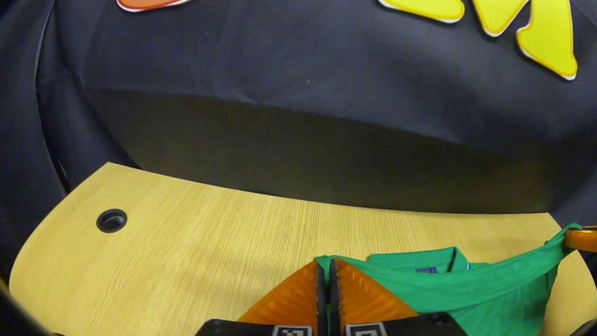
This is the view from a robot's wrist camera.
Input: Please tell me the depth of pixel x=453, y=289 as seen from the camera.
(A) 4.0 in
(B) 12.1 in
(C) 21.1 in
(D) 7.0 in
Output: (D)
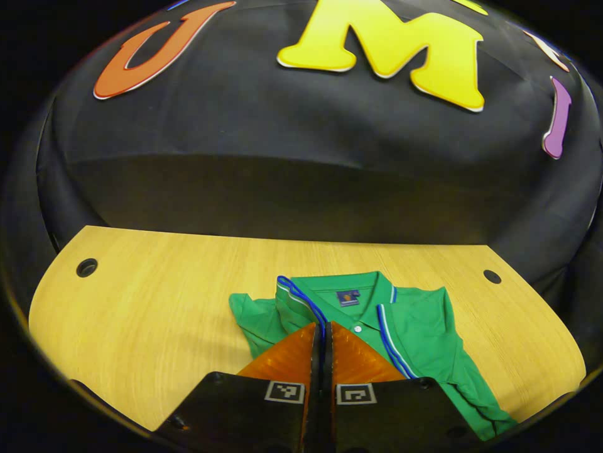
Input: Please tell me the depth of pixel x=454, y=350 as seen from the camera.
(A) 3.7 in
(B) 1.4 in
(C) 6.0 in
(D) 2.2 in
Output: (C)
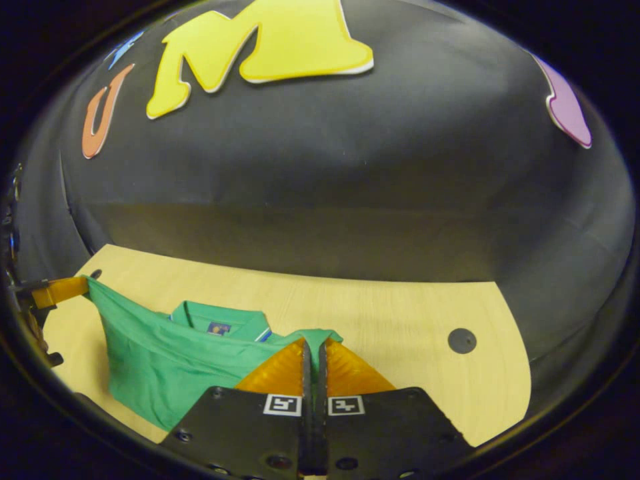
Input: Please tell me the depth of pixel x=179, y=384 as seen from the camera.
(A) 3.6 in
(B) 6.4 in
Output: (B)
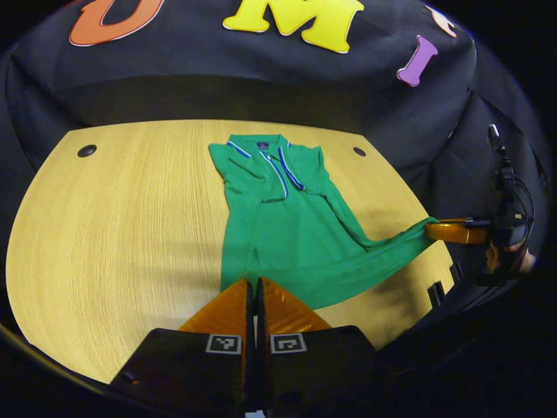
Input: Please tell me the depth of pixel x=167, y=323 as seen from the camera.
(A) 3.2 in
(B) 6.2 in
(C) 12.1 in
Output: (B)
